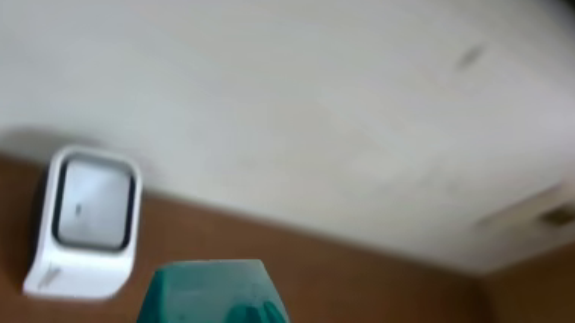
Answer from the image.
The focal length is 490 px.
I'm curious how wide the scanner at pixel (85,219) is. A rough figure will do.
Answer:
89 mm
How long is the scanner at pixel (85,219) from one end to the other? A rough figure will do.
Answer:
140 mm
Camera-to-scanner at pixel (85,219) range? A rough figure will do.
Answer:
435 mm
